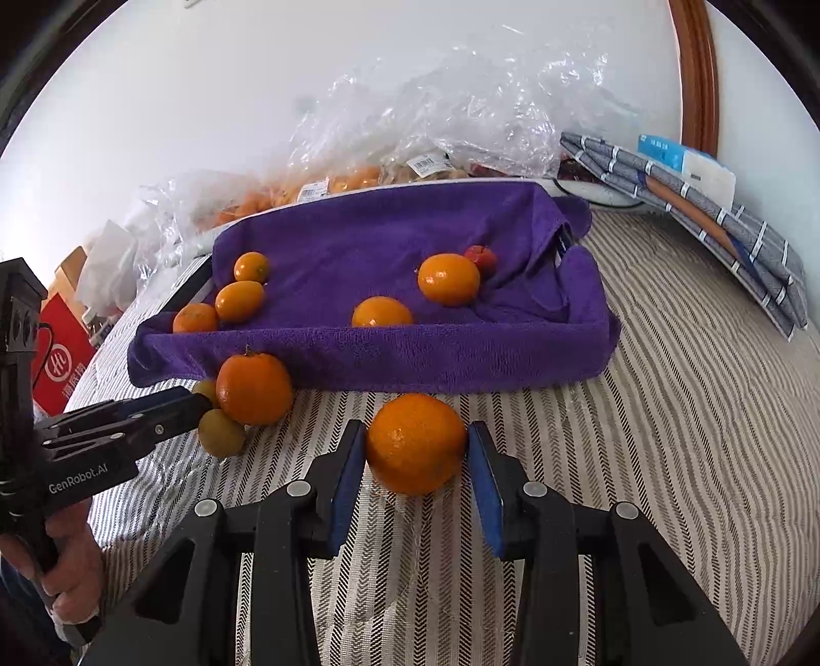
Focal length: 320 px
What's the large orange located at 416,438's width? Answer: 3.7 cm.
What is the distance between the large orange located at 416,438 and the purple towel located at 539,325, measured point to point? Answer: 6.9 cm.
